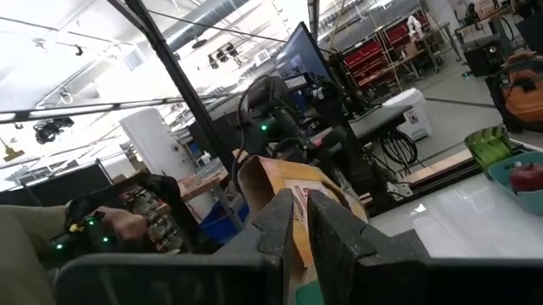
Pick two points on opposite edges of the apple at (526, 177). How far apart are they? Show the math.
Real size: about 5.3 cm
Opposite edges: (526, 164), (526, 191)
Size in the image = 191 - 164 = 27 px
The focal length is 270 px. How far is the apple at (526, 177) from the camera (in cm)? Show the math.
Depth = focal length * real size / size in the image = 270 * 5.3 / 27 = 53.0 cm
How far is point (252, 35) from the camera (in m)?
5.40
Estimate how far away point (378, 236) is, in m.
0.07
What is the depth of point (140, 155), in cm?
506.6
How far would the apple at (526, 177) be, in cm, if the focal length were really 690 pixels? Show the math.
Depth = focal length * real size / size in the image = 690 * 5.3 / 27 = 135.4 cm
